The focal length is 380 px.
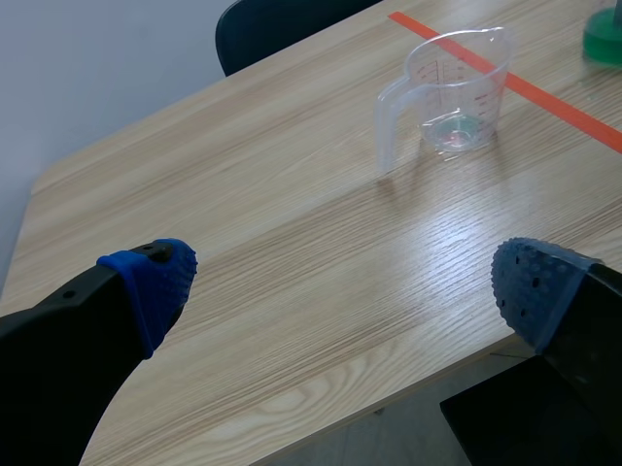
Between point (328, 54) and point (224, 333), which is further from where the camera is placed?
point (328, 54)

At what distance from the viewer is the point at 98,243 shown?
1.559 feet

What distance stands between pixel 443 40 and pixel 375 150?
125 mm

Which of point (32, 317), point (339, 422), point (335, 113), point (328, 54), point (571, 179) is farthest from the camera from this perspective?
point (328, 54)

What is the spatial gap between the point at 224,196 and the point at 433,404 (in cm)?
72.8

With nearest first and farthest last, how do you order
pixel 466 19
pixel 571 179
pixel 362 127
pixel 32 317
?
pixel 32 317 < pixel 571 179 < pixel 362 127 < pixel 466 19

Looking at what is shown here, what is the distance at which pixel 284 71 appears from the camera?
0.606 meters

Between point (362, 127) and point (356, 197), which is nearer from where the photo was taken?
point (356, 197)

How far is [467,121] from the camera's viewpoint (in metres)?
0.353

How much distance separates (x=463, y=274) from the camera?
0.306 metres

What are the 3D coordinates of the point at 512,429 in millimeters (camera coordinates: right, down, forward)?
(222, 212, 422)

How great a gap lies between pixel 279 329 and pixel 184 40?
886mm

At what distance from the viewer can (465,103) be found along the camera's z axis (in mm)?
333

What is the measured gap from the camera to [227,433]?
11.26 inches

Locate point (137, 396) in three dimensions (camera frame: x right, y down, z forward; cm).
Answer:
(-15.2, 13.5, 32.7)

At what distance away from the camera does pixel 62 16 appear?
2.207 ft

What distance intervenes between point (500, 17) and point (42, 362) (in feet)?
2.068

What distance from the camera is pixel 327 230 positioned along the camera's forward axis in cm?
37.7

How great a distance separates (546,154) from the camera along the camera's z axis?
0.351 metres

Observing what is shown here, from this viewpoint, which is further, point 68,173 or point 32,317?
point 68,173

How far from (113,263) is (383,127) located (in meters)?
0.317

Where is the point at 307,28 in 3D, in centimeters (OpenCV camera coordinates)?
(-1.1, -37.9, 67.7)

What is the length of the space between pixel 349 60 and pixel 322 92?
8.0 cm
